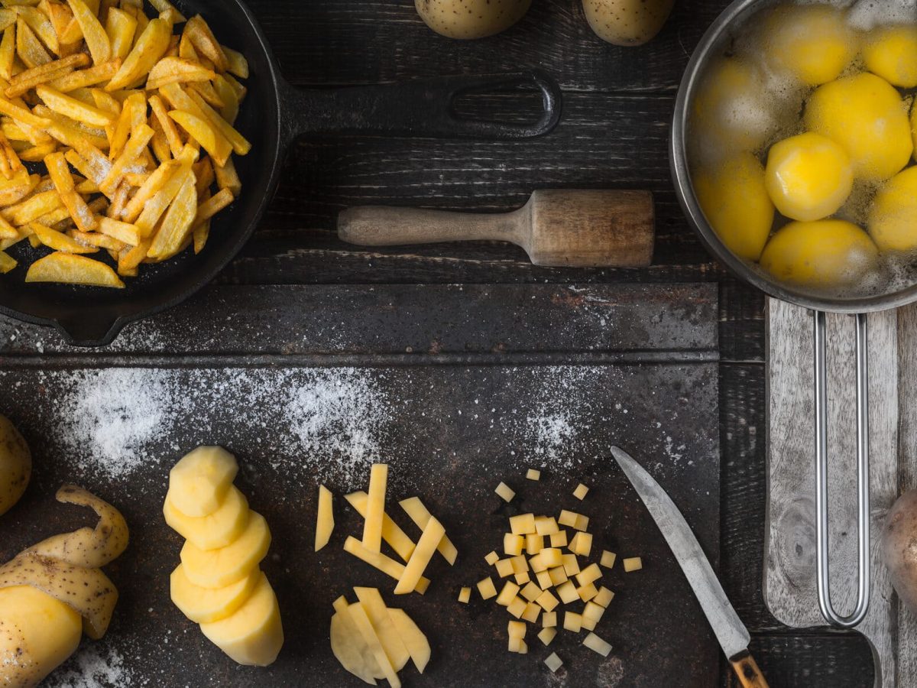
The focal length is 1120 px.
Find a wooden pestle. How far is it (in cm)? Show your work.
Position in the image: (527, 228)
Opposite edges: (338, 225), (654, 228)
Size in the image = sqrt((654 - 338)^2 + (228 - 225)^2) = 316 px
Real size: about 22.4 cm
Depth = focal length * real size / size in the image = 1120 * 22.4 / 316 = 79.4 cm
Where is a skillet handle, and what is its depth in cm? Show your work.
Position in the image: (413, 108)
Opposite edges: (281, 114), (559, 105)
Size in the image = sqrt((559 - 281)^2 + (114 - 105)^2) = 278 px
Real size: about 18.7 cm
Depth = focal length * real size / size in the image = 1120 * 18.7 / 278 = 75.3 cm
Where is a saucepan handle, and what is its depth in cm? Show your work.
Position in the image: (861, 478)
Opposite edges: (822, 313), (844, 627)
Size in the image = sqrt((844 - 822)^2 + (627 - 313)^2) = 315 px
Real size: about 21.6 cm
Depth = focal length * real size / size in the image = 1120 * 21.6 / 315 = 76.8 cm
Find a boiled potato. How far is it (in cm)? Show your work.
Position in the image: (820, 253)
Opposite edges: (761, 255), (877, 252)
Size in the image = sqrt((877 - 761)^2 + (255 - 252)^2) = 116 px
Real size: about 7.5 cm
Depth = focal length * real size / size in the image = 1120 * 7.5 / 116 = 72.4 cm
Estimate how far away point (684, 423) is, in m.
0.845
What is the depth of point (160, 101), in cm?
75.1
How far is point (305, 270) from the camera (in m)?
0.832
